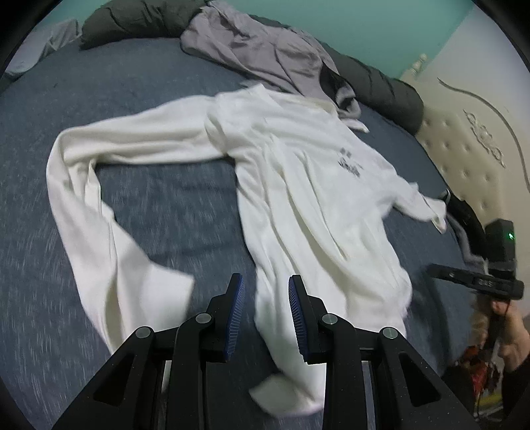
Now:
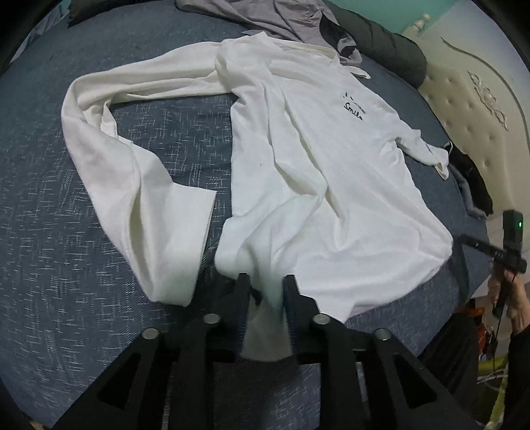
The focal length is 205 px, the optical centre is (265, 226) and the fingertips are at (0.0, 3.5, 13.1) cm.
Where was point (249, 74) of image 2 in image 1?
[245, 134]
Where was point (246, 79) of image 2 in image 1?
[243, 140]
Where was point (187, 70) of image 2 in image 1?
[174, 131]
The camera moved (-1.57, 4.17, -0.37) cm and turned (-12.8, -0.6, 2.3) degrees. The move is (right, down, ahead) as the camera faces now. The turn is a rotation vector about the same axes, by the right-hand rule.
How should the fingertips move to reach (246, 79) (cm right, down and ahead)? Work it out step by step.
Match in image 1: (243, 140)
Lens distortion: too large to triangulate
Estimated depth ≈ 22.2 cm
Right of the camera ≈ -2.4 cm
Down from the camera ≈ -19.6 cm
From the fingertips = (right, down, depth) - fingertips = (-2.4, -19.6, 22.2) - (0.0, 3.5, 13.1) = (-2.4, -23.1, 9.1) cm
Between the fingers? no
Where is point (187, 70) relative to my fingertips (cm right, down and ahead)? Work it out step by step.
Match in image 1: (174, 131)
Lens distortion: too large to triangulate
Estimated depth ≈ 19.3 cm
Right of the camera ≈ -9.9 cm
Down from the camera ≈ -20.1 cm
From the fingertips = (right, down, depth) - fingertips = (-9.9, -20.1, 19.3) - (0.0, 3.5, 13.1) = (-9.9, -23.6, 6.2) cm
Between the fingers? no
